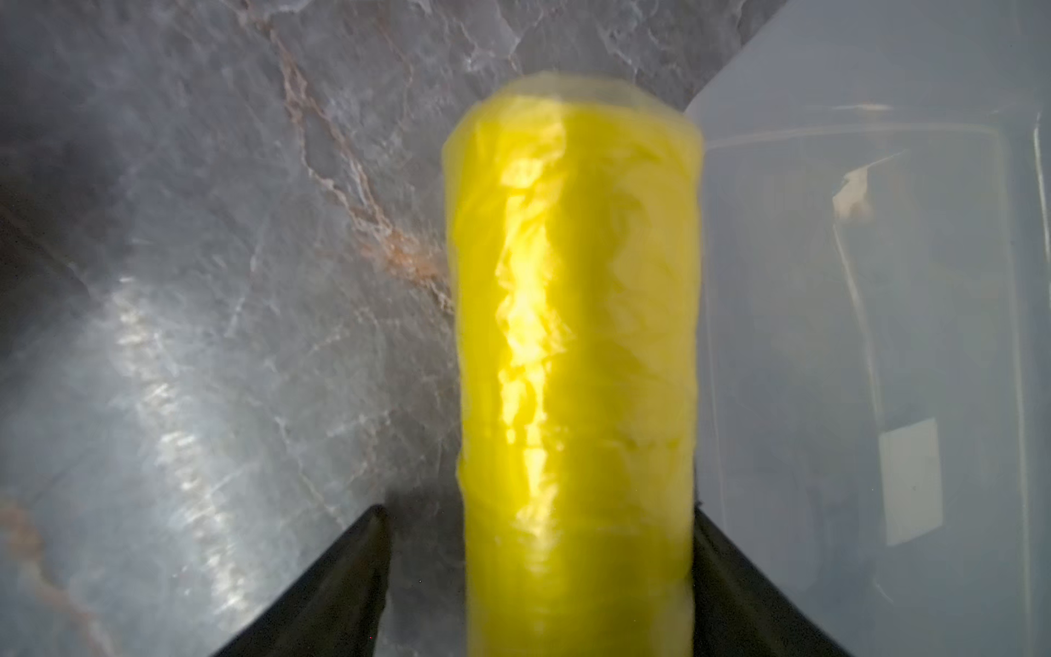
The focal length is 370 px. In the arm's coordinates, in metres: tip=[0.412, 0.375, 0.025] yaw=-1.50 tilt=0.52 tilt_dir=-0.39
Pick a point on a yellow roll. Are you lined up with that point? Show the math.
Yellow roll: pixel (575, 160)
Spot straight below the gripper: (520, 513)
Gap right in the picture: about -0.003 m
Gap up in the picture: about 0.074 m
Picture right, in the arm's axes = (cos(yaw), sin(yaw)) = (cos(-1.50), sin(-1.50)) = (0.071, -0.997)
Picture up, in the arm's axes = (-sin(yaw), cos(yaw)) = (0.997, 0.071)
Move = gap right * picture right + gap up * picture up = -0.003 * (0.071, -0.997) + 0.074 * (0.997, 0.071) = (0.074, 0.008) m
Target = tip + move = (0.412, 0.375) + (0.074, 0.008) = (0.486, 0.383) m
Length of the move = sqrt(0.074^2 + 0.008^2) = 0.074 m
Lined up (within 0.02 m)? 0.074 >= 0.02, so no
